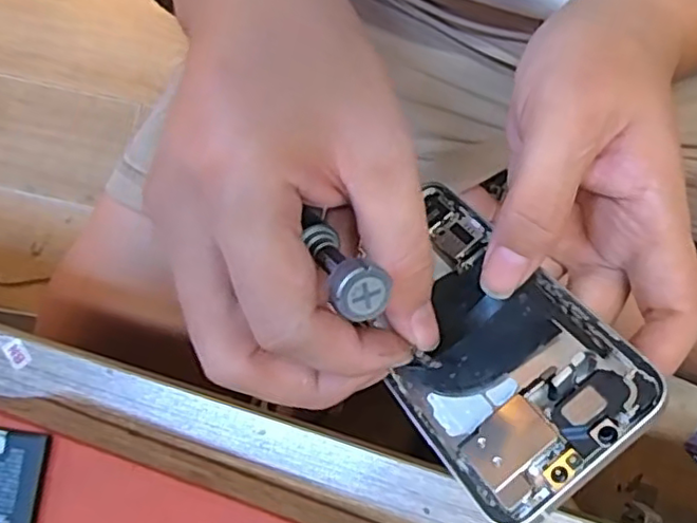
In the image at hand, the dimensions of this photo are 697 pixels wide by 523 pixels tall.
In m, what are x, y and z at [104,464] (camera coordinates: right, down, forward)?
(-0.079, 0.068, 0.226)

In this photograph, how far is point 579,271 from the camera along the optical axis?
0.24 metres

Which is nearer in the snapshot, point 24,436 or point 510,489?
point 510,489

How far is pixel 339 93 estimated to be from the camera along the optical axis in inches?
8.02

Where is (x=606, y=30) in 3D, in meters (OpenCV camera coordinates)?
(0.093, -0.082, 0.228)

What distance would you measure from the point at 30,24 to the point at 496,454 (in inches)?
49.44

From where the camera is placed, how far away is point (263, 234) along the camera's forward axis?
0.19 metres

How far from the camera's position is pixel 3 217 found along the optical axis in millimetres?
1195

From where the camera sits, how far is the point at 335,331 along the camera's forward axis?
203mm

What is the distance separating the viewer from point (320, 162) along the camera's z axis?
20.3 cm

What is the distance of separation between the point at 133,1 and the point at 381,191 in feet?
3.78

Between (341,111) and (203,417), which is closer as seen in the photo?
(341,111)

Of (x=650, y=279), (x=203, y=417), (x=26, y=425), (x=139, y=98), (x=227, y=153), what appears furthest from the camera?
(x=139, y=98)

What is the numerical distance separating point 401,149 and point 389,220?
23 millimetres

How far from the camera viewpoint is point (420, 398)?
233 millimetres

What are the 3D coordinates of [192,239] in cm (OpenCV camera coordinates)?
(-4.5, -0.6, 20.4)

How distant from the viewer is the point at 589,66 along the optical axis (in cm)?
21.8

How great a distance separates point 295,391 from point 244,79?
99mm

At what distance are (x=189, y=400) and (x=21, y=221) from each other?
1035mm

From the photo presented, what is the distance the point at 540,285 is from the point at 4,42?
122.9 cm

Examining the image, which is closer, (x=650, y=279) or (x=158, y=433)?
(x=650, y=279)

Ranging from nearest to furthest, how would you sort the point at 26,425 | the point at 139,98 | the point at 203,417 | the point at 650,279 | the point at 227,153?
the point at 227,153
the point at 650,279
the point at 26,425
the point at 203,417
the point at 139,98

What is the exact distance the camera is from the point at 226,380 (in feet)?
0.71
